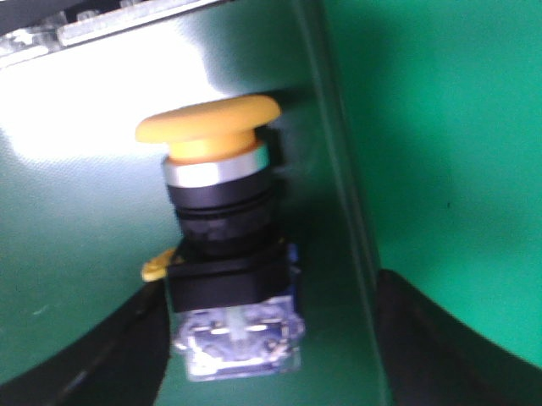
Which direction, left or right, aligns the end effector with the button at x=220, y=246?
left
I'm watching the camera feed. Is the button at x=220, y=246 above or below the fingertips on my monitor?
above
